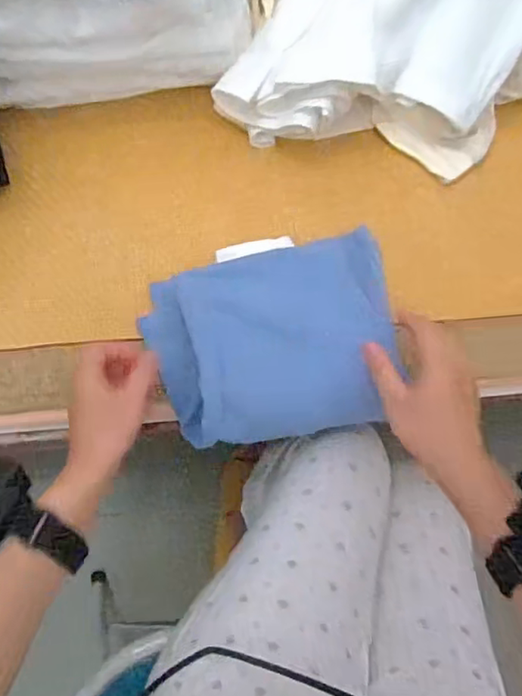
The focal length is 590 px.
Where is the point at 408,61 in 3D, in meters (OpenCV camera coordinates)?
(0.132, -0.269, 0.586)

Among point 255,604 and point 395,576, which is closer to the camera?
point 255,604

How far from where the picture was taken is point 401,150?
2.110ft

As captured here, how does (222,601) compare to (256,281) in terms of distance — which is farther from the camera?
(256,281)

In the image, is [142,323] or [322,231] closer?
[142,323]

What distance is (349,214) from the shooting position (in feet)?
2.085

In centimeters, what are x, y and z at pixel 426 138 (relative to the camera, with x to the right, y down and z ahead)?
(16.2, -21.3, 63.8)

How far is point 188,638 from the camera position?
48.7 cm

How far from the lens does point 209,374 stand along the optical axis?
1.689 feet

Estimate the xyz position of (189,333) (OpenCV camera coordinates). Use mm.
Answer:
(-67, -13, 527)

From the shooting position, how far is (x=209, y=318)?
533 mm

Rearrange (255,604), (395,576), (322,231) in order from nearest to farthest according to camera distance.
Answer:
(255,604) < (395,576) < (322,231)

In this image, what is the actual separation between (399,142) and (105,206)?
311mm

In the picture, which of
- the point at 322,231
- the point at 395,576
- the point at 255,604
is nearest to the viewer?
the point at 255,604

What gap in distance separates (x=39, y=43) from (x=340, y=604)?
1.803 feet

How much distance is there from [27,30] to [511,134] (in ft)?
1.589

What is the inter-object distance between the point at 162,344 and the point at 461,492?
0.267 meters

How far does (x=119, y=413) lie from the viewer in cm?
44.7

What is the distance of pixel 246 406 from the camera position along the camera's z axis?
0.512 m

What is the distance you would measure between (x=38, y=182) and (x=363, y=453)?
1.368ft

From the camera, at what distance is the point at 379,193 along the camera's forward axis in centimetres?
64.1

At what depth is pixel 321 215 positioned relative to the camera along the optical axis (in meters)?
0.631

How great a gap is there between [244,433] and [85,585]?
22.1cm
